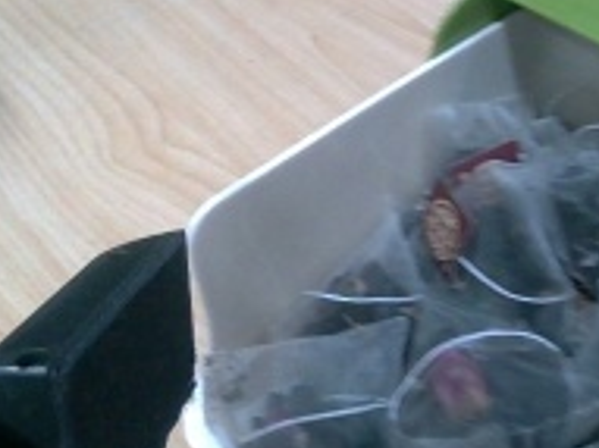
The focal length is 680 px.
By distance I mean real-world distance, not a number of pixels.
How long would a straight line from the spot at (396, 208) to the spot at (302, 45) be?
roughly 0.223 m
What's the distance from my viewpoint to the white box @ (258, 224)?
roughly 0.162 m
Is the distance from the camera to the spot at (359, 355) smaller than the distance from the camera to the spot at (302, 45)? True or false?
true
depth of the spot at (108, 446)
roughly 0.074 m
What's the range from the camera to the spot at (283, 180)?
roughly 0.160 m
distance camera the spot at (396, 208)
roughly 0.188 m
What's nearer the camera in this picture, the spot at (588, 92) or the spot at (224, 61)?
the spot at (588, 92)
